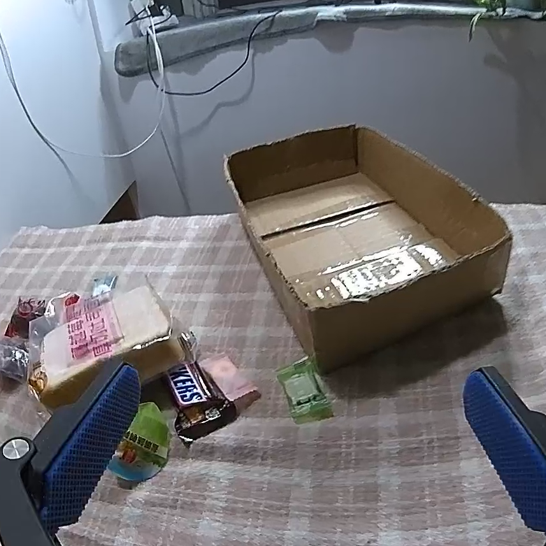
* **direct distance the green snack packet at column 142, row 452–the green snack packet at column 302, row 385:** 11 centimeters
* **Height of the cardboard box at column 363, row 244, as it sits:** 6 centimeters
